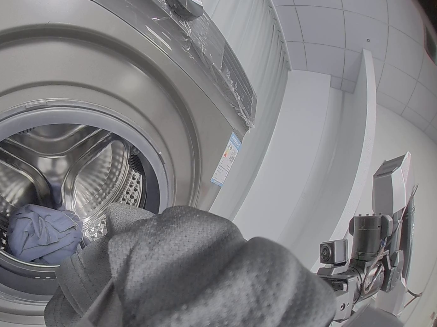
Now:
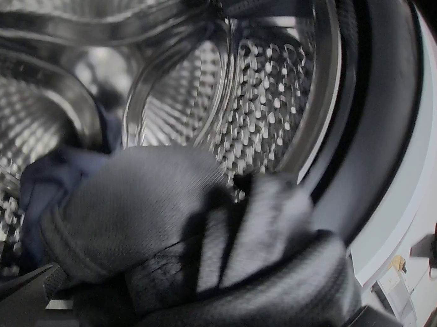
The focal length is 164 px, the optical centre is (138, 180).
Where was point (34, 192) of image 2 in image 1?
[17, 222]
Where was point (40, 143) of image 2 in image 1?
[14, 196]
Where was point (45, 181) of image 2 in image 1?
[22, 218]
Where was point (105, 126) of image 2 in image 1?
[52, 190]
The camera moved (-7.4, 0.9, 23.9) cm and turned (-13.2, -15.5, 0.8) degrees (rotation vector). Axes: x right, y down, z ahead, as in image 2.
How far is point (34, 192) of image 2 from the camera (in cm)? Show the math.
In image 1: (17, 222)
Lens distortion: too large to triangulate
Depth ~ 15.2 cm
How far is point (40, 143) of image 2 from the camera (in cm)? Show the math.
In image 1: (14, 196)
Lens distortion: too large to triangulate
Depth ~ 24.2 cm
